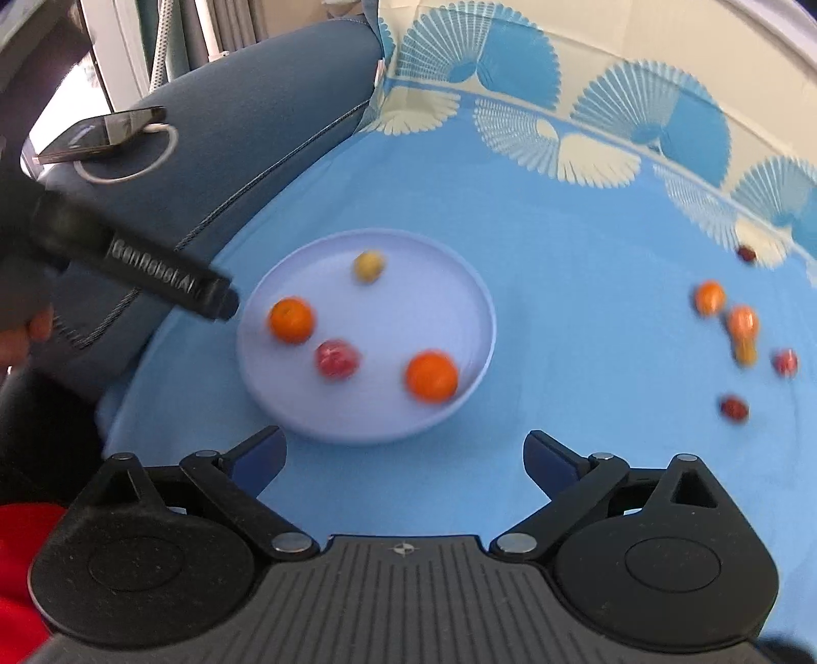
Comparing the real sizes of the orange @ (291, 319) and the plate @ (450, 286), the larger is the plate.
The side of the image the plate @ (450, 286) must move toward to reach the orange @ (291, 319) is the left.
